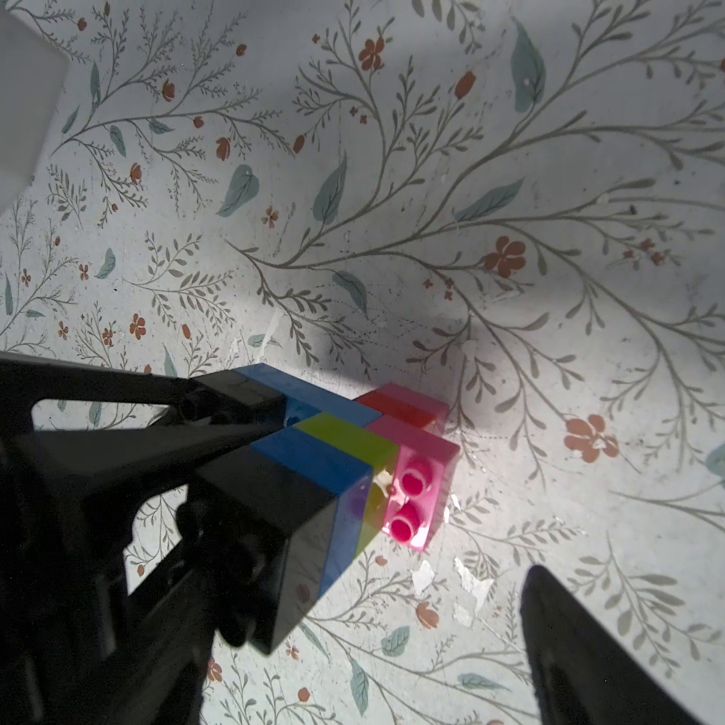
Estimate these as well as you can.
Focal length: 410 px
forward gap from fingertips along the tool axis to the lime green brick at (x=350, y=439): 4 cm
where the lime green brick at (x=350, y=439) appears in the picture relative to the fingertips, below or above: above
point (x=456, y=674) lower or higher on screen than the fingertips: lower
